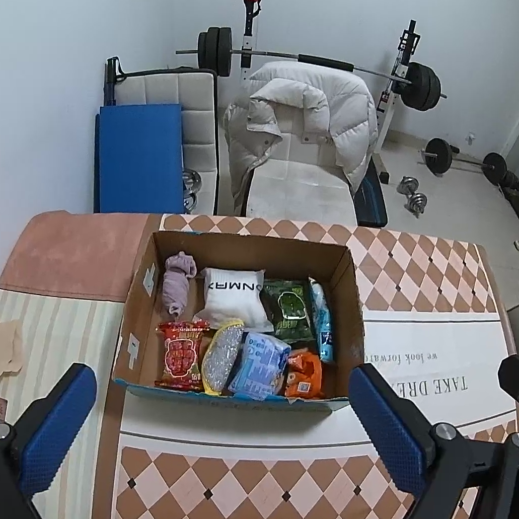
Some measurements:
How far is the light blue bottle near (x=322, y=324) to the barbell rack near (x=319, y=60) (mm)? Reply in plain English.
From the light blue bottle near (x=322, y=324) to the barbell rack near (x=319, y=60) it is 1662 millimeters.
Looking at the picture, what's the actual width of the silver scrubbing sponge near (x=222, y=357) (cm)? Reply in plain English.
The real-world width of the silver scrubbing sponge near (x=222, y=357) is close to 4.6 centimeters.
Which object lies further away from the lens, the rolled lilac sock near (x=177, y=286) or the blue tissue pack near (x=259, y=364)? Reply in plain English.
Between the rolled lilac sock near (x=177, y=286) and the blue tissue pack near (x=259, y=364), the greater distance from the camera belongs to the rolled lilac sock.
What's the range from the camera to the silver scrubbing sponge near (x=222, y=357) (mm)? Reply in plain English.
The z-distance from the camera to the silver scrubbing sponge near (x=222, y=357) is 446 millimeters.
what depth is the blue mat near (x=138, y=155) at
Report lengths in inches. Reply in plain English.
The distance between the lens and the blue mat near (x=138, y=155) is 38.3 inches.
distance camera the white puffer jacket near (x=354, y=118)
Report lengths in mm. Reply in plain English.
The white puffer jacket near (x=354, y=118) sits 999 millimeters from the camera.
